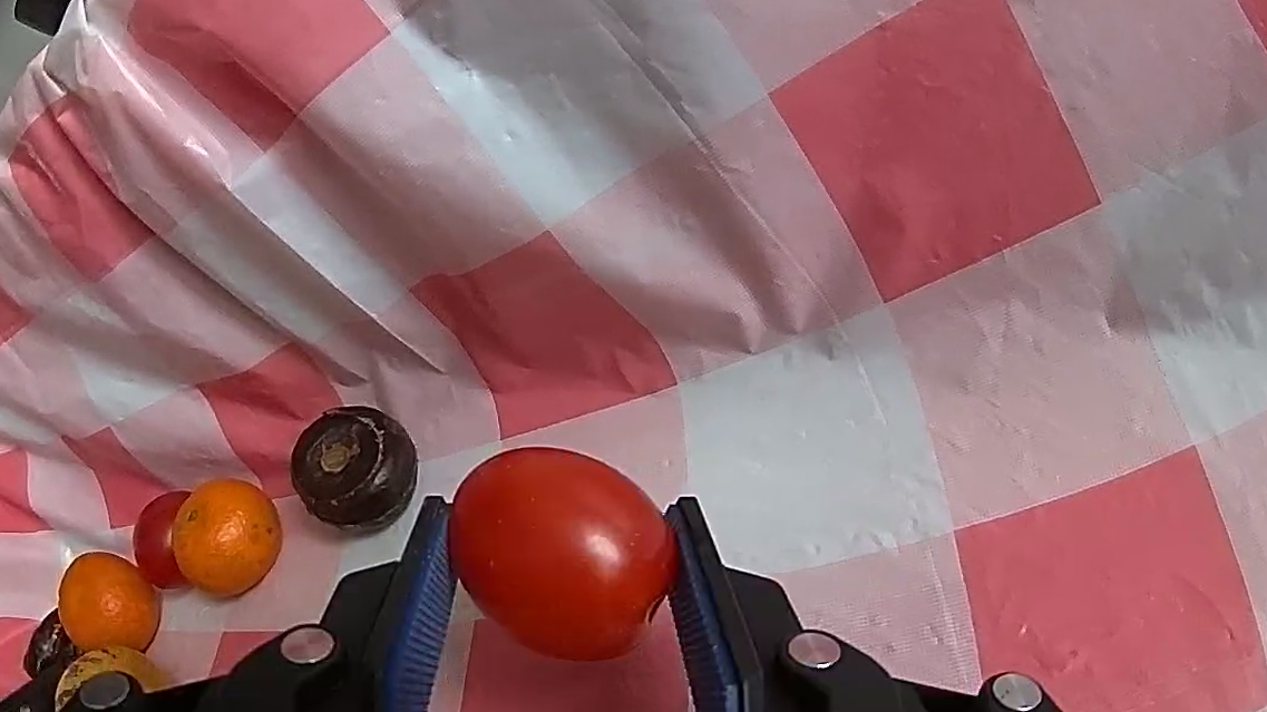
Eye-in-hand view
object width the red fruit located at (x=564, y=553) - 0.039m.
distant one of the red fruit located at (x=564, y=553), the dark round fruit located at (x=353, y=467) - The dark round fruit.
